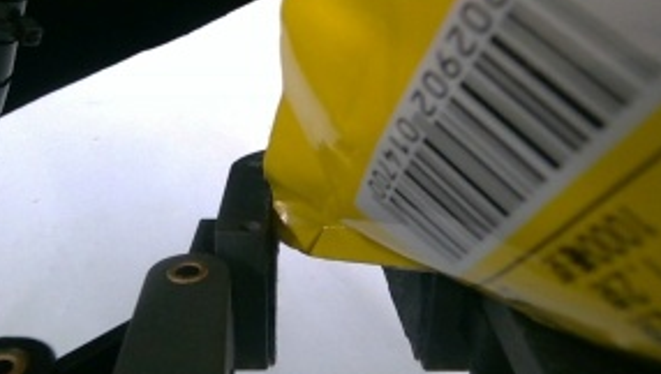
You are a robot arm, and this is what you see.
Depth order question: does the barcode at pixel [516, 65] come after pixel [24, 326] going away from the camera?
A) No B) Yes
A
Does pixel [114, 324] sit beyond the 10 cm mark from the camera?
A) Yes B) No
A
